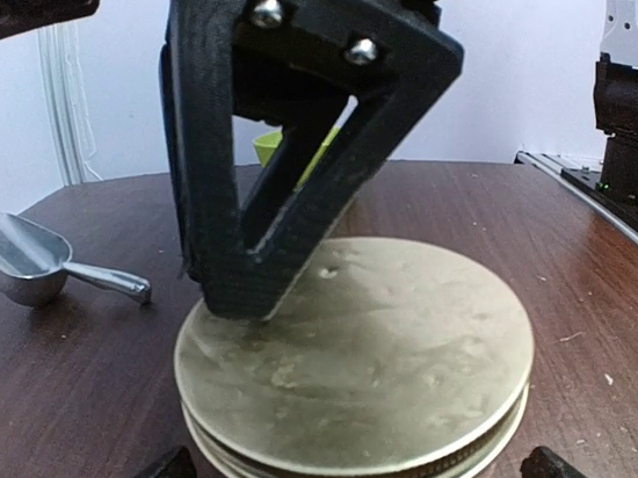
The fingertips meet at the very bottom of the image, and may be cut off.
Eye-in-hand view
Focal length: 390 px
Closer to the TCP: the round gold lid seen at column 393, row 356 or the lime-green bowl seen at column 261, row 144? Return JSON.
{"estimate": "round gold lid"}
